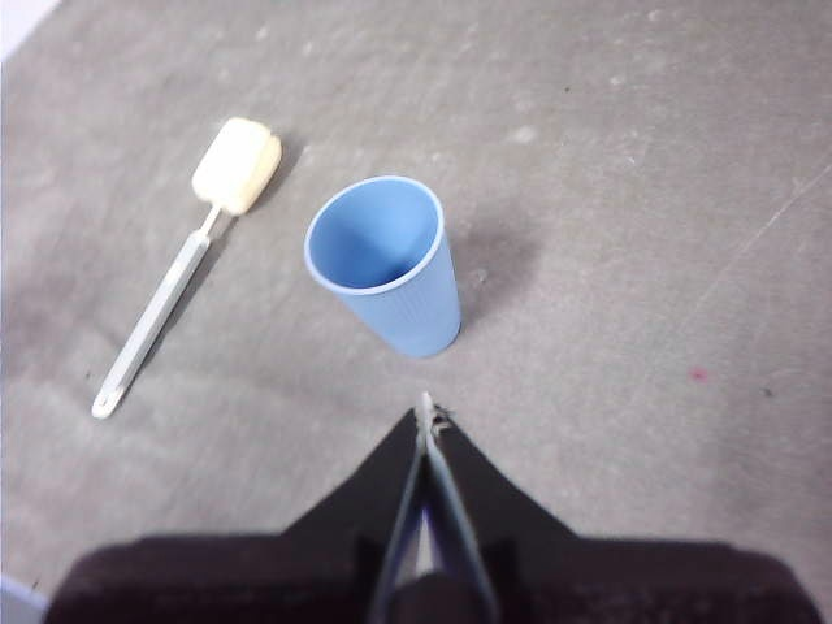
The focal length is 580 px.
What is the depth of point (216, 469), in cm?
39.9
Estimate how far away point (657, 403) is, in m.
0.35
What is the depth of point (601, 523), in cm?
32.3
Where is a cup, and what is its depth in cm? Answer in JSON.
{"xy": [386, 261], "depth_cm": 38.7}
